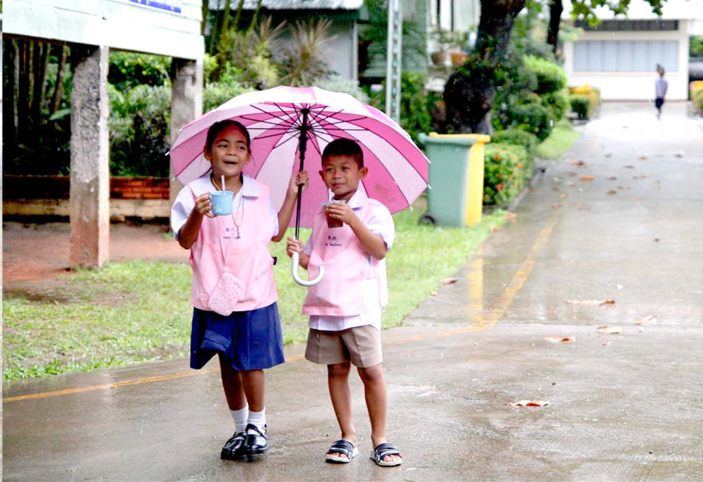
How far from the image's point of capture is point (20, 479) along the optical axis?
4.29 metres

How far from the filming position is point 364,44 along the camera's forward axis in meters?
25.9

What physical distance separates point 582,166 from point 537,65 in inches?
211

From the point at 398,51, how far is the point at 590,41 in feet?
115

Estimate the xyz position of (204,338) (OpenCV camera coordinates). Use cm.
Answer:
(-64, 43, 431)

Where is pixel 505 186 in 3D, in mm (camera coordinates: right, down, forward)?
(2284, -806, 14602)

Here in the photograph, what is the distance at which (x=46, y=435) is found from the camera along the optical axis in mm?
4992

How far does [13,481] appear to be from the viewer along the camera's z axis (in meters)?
4.28

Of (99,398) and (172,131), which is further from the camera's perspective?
(172,131)

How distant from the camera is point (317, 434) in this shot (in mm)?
4945

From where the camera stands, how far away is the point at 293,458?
455 cm

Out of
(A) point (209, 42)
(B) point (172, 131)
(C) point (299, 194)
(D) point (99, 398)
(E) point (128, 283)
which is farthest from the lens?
(A) point (209, 42)

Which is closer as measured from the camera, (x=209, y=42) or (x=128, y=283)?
(x=128, y=283)

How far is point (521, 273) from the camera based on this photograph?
33.1ft

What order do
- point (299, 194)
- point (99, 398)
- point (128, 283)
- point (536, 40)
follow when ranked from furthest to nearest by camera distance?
point (536, 40)
point (128, 283)
point (99, 398)
point (299, 194)

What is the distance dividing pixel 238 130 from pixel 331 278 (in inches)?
30.7

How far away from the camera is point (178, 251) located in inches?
454

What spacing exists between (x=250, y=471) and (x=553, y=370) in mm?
2642

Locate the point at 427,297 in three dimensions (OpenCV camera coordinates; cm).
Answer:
(70, 51, 895)

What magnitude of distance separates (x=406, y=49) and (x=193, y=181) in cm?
2255

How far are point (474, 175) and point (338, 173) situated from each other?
9.09m

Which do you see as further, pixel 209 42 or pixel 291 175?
pixel 209 42

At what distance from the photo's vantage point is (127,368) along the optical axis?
6.60 meters
